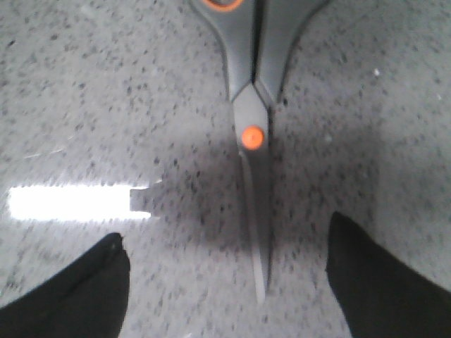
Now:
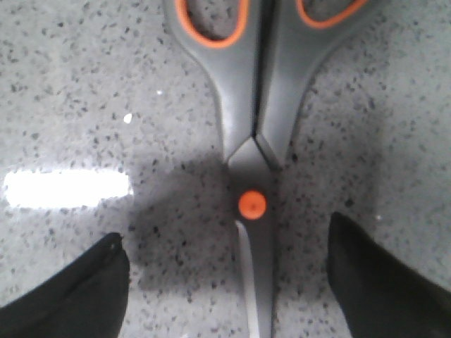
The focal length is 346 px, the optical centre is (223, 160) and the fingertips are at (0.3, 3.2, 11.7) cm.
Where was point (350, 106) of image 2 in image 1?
[328, 60]
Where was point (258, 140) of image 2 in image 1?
[256, 86]
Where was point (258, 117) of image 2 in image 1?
[256, 66]
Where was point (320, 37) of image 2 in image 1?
[302, 2]
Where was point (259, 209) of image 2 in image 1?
[257, 140]
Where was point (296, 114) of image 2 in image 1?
[285, 64]
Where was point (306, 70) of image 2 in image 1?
[291, 26]
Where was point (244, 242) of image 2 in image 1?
[246, 170]
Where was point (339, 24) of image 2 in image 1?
out of view
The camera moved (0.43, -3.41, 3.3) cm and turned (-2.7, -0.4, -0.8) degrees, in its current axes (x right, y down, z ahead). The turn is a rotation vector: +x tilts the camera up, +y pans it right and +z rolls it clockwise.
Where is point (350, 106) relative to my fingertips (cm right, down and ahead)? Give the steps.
In image 1: (328, 60)
Lens distortion: small
With the camera's turn undone = (328, 60) rotated by (2.7, 0.4, 0.8) degrees = (334, 43)
Parallax in y = 43 - 106 = -63 px
Pixels from centre = 43 - 160 = -117 px
Depth = (focal length * move down - pixels from centre * move ahead) / parallax = (346 * (-3.41) - (-117) * 3.3) / (-63) = (-1179.86 - (-386.1)) / (-63) = -793.76 / (-63) = 12.6 cm
Right of the camera = (x - centre x) * depth / focal length = (350 - 223) * 12.6 / 346 = 4.6 cm
Down from the camera = (y - centre y) * depth / focal length = (106 - 160) * 12.6 / 346 = -2.0 cm
Offset = (right, down, depth) - fingertips = (4.6, -2.0, 12.6) - (0.3, 3.2, 11.7) = (4.3, -5.2, 0.9) cm
Is that point where the fingertips would close? no
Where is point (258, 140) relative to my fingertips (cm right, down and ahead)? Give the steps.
In image 1: (256, 86)
Lens distortion: small
With the camera's turn undone = (256, 86) rotated by (2.7, 0.4, 0.8) degrees = (260, 69)
Parallax in y = 69 - 140 = -71 px
Pixels from centre = 69 - 160 = -91 px
Depth = (focal length * move down - pixels from centre * move ahead) / parallax = (346 * (-3.41) - (-91) * 3.3) / (-71) = (-1179.86 - (-300.3)) / (-71) = -879.56 / (-71) = 12.4 cm
Right of the camera = (x - centre x) * depth / focal length = (258 - 223) * 12.4 / 346 = 1.3 cm
Down from the camera = (y - centre y) * depth / focal length = (140 - 160) * 12.4 / 346 = -0.7 cm
Offset = (right, down, depth) - fingertips = (1.3, -0.7, 12.4) - (0.3, 3.2, 11.7) = (1.0, -3.9, 0.7) cm
Is that point where the fingertips would close? no
